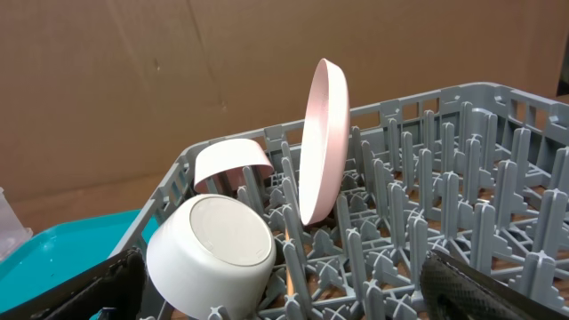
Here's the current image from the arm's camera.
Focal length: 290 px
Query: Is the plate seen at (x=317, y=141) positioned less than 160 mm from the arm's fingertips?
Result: nope
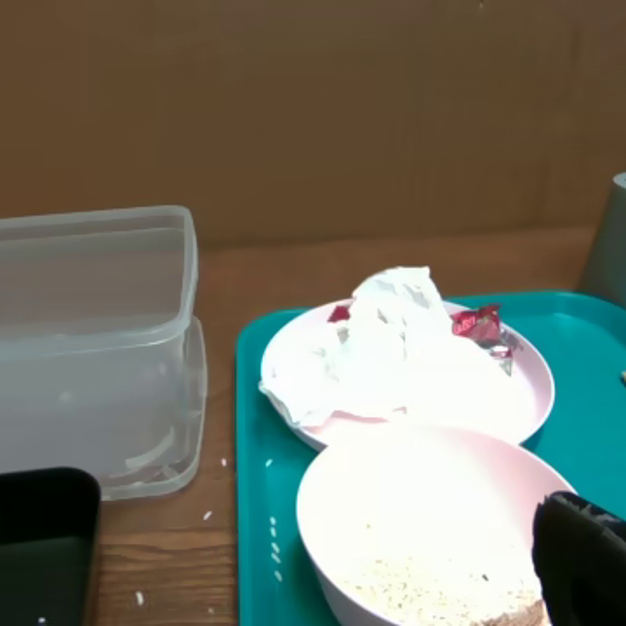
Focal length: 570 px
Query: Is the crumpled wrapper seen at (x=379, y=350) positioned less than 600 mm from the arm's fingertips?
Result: yep
